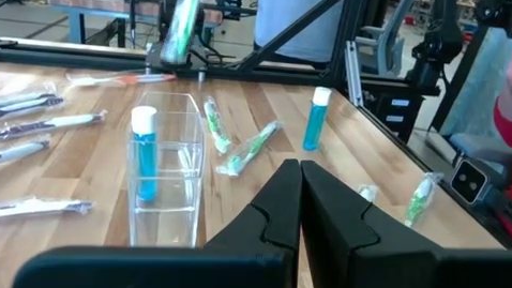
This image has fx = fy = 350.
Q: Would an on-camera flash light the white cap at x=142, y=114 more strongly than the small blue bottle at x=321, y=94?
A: Yes.
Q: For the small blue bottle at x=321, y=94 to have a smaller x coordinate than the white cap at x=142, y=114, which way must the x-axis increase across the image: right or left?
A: Left.
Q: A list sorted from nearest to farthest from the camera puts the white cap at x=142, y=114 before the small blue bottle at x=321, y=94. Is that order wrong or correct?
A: Correct.
